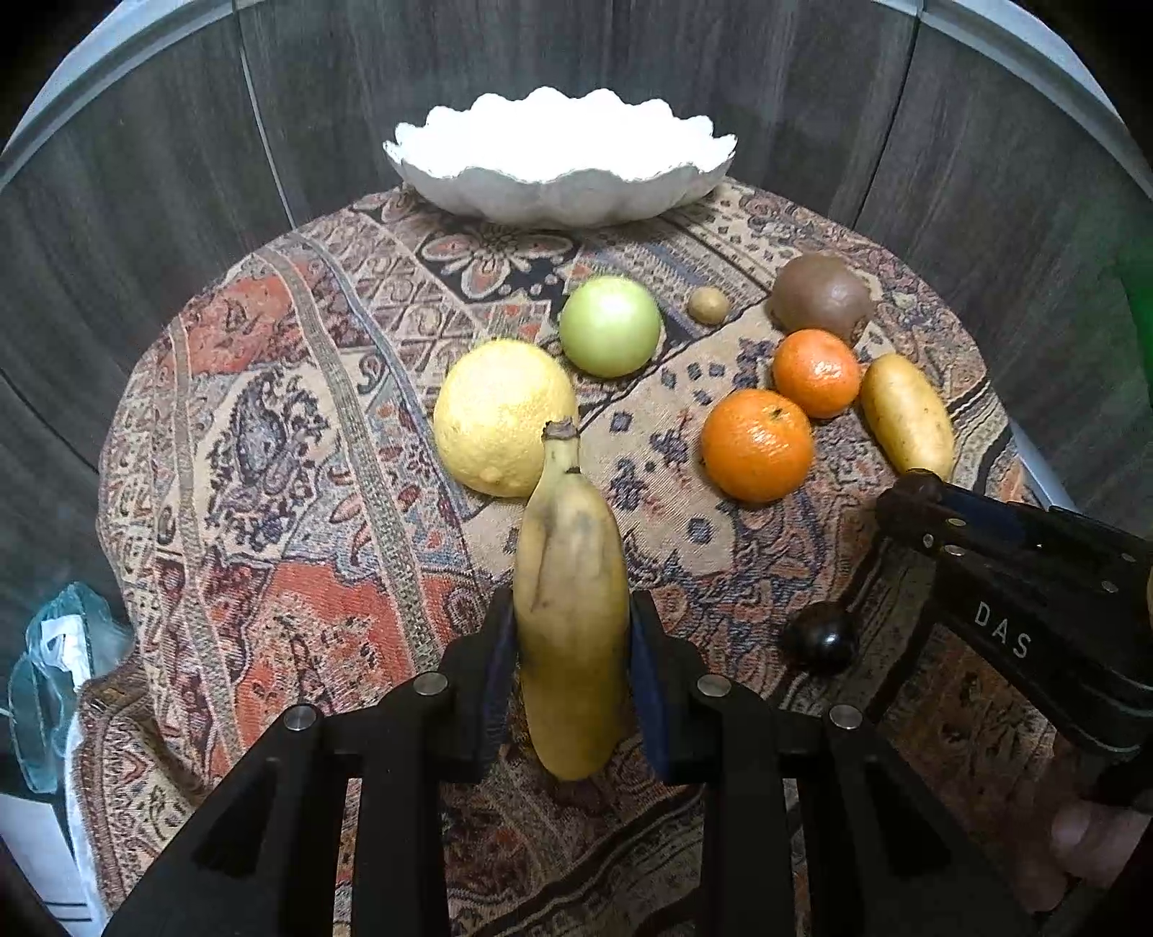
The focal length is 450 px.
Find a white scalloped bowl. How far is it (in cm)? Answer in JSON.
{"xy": [542, 161], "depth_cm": 33.2}
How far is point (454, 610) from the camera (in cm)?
15.0
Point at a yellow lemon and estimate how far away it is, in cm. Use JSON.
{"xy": [498, 398], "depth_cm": 14.4}
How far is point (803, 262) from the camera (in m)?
0.206
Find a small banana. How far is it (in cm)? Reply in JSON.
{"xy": [570, 580], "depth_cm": 10.0}
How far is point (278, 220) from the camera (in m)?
0.333
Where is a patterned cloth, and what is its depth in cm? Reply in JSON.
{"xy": [294, 548], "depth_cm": 15.9}
